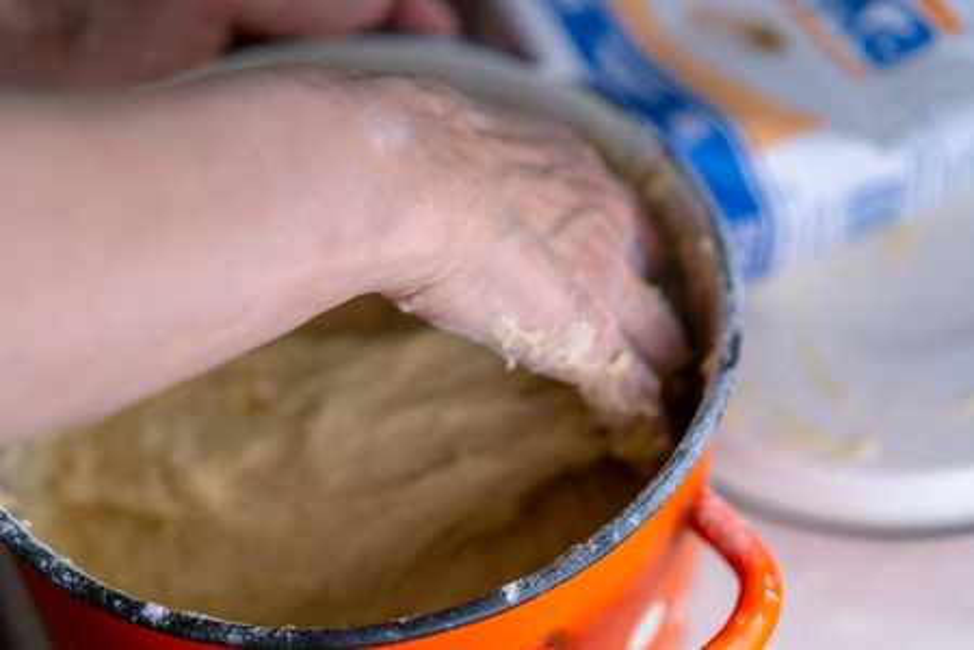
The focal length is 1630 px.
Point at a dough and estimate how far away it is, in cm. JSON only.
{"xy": [330, 482], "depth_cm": 50.9}
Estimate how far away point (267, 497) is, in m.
0.507
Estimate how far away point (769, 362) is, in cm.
60.3
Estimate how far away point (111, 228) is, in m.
0.354
